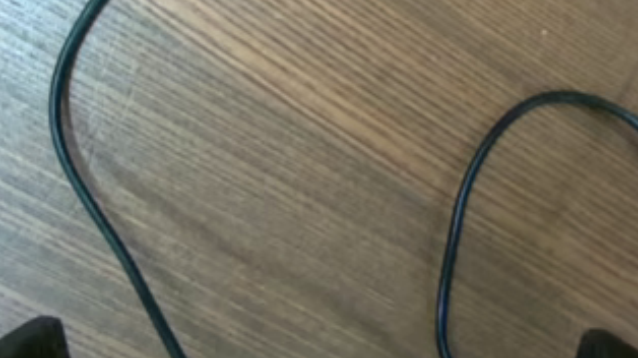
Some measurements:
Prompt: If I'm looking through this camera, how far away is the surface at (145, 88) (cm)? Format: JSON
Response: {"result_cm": 20.5}

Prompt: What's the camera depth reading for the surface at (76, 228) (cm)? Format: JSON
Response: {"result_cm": 20.3}

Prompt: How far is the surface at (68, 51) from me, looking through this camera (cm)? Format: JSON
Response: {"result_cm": 20.0}

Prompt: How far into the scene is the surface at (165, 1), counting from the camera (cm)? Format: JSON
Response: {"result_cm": 20.6}

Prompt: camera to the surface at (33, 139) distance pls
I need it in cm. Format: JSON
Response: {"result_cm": 20.1}

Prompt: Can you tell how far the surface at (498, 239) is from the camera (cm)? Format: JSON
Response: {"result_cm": 22.3}

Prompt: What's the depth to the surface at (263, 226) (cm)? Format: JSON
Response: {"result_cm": 21.2}

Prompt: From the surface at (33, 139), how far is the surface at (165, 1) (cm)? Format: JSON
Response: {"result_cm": 5.8}

